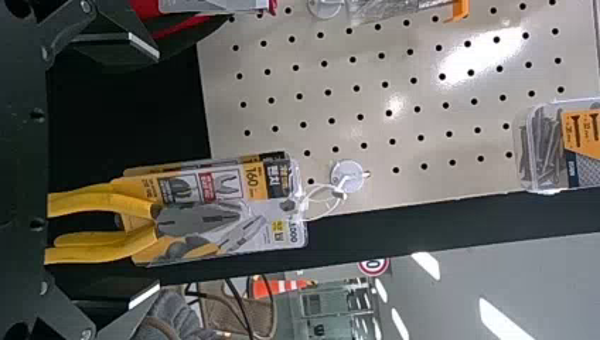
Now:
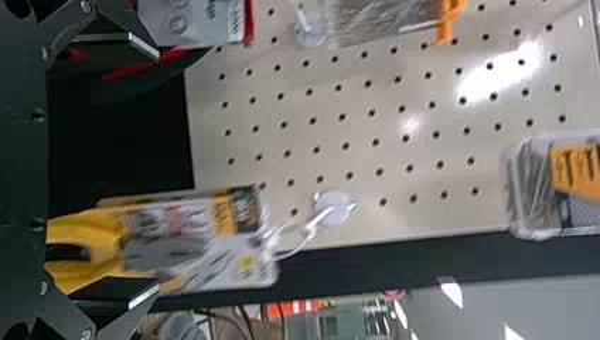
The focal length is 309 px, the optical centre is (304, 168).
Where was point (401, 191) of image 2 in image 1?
[412, 160]
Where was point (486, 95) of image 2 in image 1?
[492, 67]
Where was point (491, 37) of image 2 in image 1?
[498, 11]
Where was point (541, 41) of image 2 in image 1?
[544, 15]
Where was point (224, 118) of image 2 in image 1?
[239, 90]
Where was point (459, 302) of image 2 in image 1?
[435, 273]
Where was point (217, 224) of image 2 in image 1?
[249, 189]
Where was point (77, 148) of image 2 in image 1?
[85, 121]
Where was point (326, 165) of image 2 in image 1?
[341, 135]
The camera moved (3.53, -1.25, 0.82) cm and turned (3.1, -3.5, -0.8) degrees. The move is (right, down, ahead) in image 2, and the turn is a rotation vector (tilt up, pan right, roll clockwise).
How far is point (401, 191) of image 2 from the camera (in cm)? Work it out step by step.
Same point in image 1: (412, 160)
Lens distortion: small
Corrected for the turn = (412, 160) rotated by (-3.1, 3.5, 0.8) degrees = (434, 178)
Disparity in x = 434 - 401 = 33 px
Pixels from centre = 434 - 304 = 130 px
Depth = (focal length * move right - pixels from centre * move ahead) / disparity = (309 * 3.53 - 130 * 0.82) / 33 = (1090.77 - 106.6) / 33 = 984.17 / 33 = 29.8 cm
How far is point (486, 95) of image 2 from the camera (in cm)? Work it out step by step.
Same point in image 1: (492, 67)
Lens distortion: small
Corrected for the turn = (492, 67) rotated by (-3.1, 3.5, 0.8) degrees = (517, 84)
Disparity in x = 517 - 486 = 31 px
Pixels from centre = 517 - 304 = 213 px
Depth = (focal length * move right - pixels from centre * move ahead) / disparity = (309 * 3.53 - 213 * 0.82) / 31 = (1090.77 - 174.66) / 31 = 916.11 / 31 = 29.6 cm
